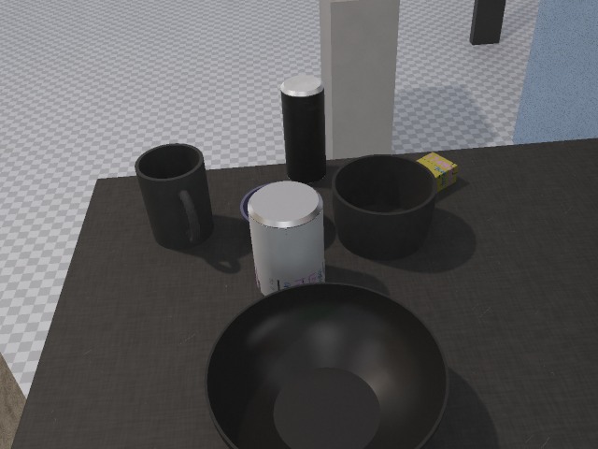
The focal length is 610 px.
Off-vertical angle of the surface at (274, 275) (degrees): 0 deg
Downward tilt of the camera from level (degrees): 39 deg
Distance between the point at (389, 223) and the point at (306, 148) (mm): 177 millimeters
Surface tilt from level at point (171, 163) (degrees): 89 deg
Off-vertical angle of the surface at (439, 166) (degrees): 90 deg
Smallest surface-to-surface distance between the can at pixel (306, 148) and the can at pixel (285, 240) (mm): 140 millimeters
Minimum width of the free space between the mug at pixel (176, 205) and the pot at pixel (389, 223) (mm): 142 millimeters
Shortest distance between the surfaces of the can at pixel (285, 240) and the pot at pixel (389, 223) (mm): 38 millimeters
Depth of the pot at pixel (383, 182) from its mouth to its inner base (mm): 68 millimeters
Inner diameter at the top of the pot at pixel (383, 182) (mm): 109 millimeters
